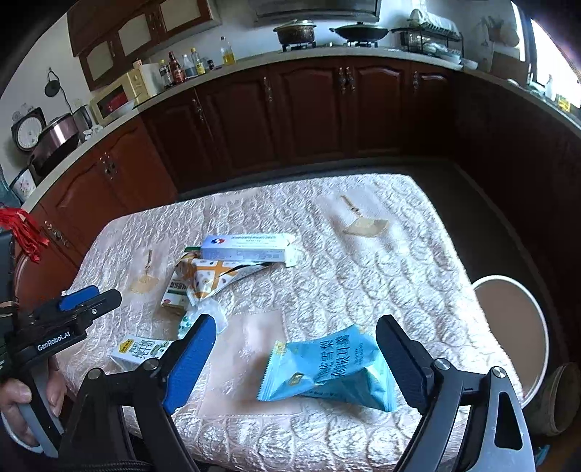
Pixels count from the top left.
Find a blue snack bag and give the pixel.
(327, 370)
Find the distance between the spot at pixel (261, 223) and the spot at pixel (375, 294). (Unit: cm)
21.0 centimeters
